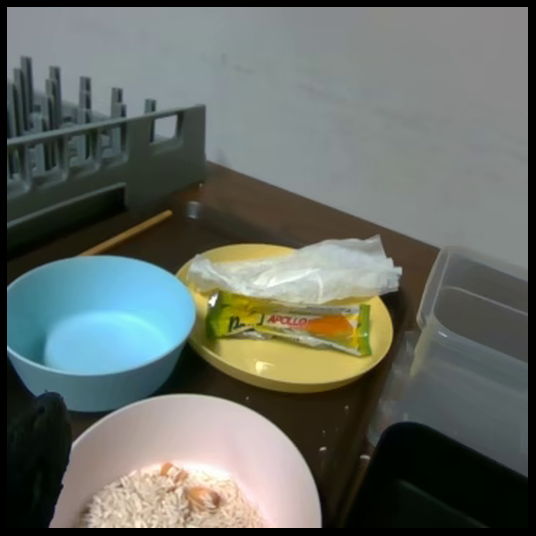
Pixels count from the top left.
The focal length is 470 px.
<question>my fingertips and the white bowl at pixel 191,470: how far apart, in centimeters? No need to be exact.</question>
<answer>Close to 18 centimetres.</answer>
